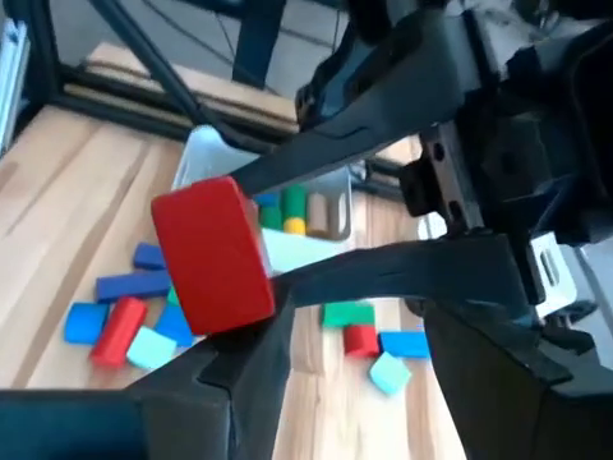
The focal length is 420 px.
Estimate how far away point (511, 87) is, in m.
0.118
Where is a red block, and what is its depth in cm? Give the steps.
Position in the image: (204, 216)
Opposite edges: (192, 184), (240, 326)
Size in pixels = √((240 - 192)² + (326 - 184)²) = 150 px
Real size ≈ 2.5 cm
Distance from the camera = focal length × real size / size in pixels = 420 × 2.5 / 150 = 7.0 cm
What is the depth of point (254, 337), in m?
0.076
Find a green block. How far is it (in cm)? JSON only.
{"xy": [344, 313], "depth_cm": 47.1}
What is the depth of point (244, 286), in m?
0.070
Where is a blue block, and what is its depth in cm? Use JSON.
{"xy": [142, 285], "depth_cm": 40.9}
